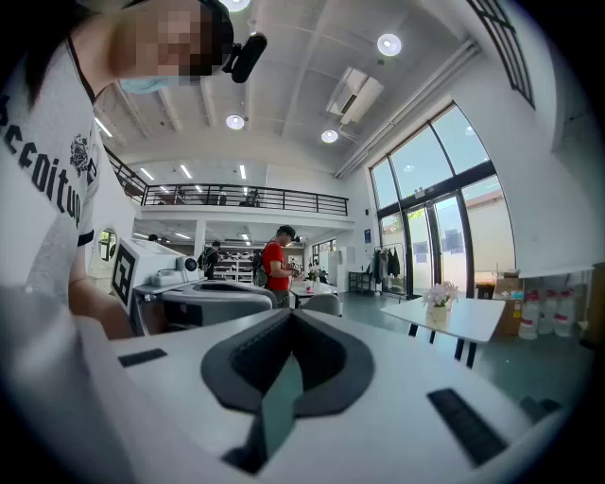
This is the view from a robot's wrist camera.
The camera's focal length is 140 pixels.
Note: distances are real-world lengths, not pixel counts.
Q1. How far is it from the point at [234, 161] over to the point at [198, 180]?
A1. 1.89 m

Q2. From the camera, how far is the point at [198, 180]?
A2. 5.02 m

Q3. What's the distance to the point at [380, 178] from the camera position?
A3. 4.17 m

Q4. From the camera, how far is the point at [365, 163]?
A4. 4.33 m

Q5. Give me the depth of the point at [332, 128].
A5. 4.09 m

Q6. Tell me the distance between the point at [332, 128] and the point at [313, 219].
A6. 3.35 m

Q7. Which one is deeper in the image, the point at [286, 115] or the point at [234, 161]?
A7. The point at [234, 161]

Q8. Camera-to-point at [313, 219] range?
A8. 5.00 m

